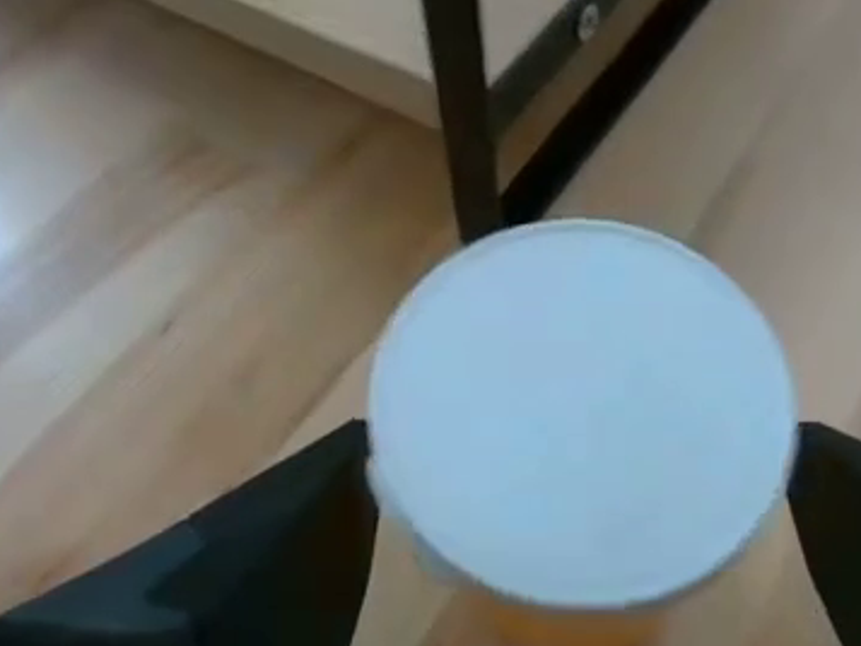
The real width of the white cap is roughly 4.4 centimetres.
